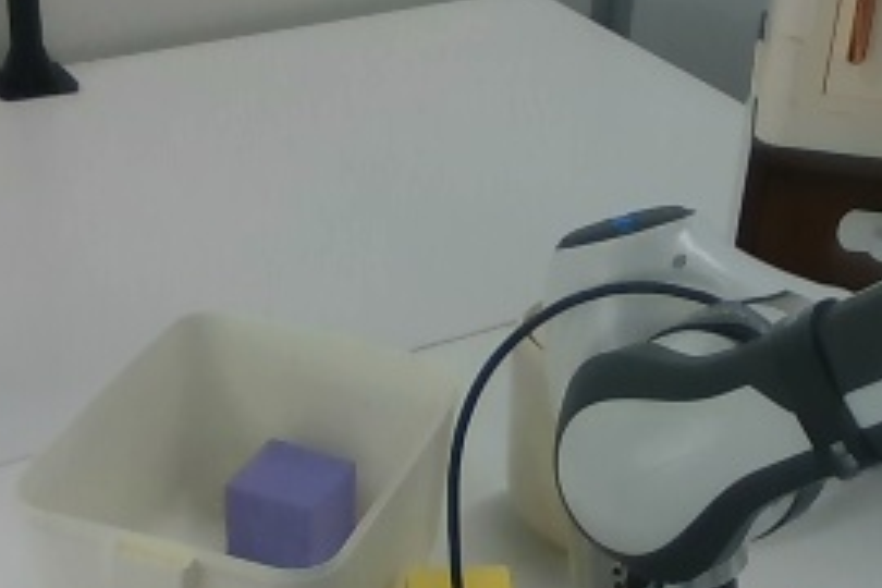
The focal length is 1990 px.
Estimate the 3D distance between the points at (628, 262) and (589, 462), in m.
0.13
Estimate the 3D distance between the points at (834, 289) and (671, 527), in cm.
15.5
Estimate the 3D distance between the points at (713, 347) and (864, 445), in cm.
10.0
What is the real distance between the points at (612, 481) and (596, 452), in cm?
1.4
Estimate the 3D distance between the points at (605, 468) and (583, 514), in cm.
2.8
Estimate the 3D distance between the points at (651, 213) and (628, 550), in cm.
17.5
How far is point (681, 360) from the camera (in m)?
0.80
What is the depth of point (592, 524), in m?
0.82
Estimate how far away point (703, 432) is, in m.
0.78
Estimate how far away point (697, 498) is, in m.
0.79
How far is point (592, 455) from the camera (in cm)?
80.5
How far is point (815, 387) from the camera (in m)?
0.75
